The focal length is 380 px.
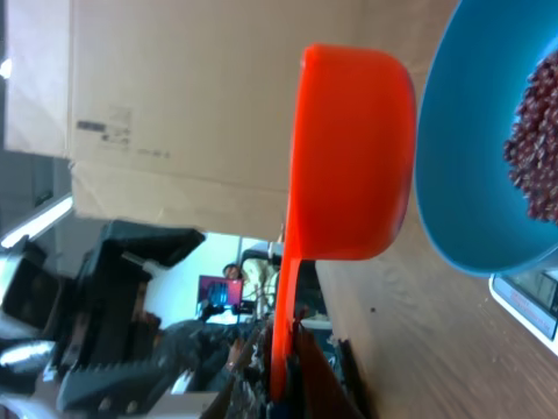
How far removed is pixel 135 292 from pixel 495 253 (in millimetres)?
272

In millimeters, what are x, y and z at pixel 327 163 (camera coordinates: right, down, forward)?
(11, -11, 89)

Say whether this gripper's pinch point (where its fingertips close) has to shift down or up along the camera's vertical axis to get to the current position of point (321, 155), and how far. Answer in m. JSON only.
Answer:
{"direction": "up", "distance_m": 0.047}

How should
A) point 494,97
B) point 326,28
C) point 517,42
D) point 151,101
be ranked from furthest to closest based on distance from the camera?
point 151,101
point 326,28
point 494,97
point 517,42

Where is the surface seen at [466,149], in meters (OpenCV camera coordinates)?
(0.131, -0.042, 0.257)

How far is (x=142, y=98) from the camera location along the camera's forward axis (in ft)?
3.154

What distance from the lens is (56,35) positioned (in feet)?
2.956

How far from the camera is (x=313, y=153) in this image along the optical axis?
8.8 centimetres

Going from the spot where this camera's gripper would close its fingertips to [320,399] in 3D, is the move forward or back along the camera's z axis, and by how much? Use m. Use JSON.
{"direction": "back", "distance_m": 0.035}

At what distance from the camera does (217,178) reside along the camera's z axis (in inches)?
41.29

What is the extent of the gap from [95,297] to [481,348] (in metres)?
0.317

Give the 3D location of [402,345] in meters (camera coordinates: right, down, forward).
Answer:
(0.154, 0.169, 0.464)

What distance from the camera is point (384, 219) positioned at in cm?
9.4

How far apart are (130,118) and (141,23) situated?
8.99 inches

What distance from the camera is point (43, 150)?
39.74 inches

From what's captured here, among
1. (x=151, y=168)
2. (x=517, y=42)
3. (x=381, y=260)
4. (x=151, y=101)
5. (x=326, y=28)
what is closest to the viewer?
(x=517, y=42)

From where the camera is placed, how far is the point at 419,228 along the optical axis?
1.518ft

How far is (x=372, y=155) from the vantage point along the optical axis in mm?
90

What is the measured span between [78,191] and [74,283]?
0.867 meters

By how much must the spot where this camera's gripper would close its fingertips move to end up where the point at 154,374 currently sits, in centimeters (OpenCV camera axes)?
(-8.1, 6.9, 14.4)

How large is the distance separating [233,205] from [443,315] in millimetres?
769

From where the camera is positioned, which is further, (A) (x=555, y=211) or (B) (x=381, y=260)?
(B) (x=381, y=260)

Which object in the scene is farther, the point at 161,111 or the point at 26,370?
the point at 161,111

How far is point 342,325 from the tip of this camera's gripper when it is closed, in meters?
0.670

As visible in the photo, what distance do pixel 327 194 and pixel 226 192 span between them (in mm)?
988

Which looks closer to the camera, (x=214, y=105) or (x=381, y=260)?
(x=381, y=260)

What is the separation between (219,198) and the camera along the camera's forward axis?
1072 mm
